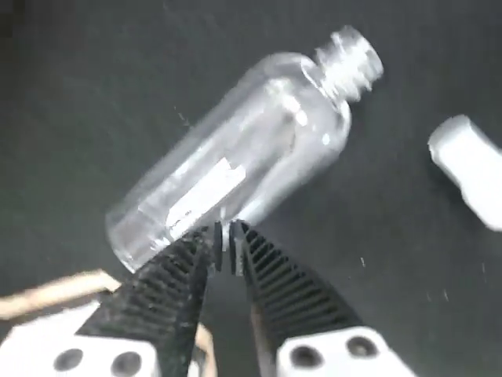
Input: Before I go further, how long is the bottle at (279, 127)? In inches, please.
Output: approximately 6 inches
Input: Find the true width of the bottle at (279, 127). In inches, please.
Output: approximately 2 inches
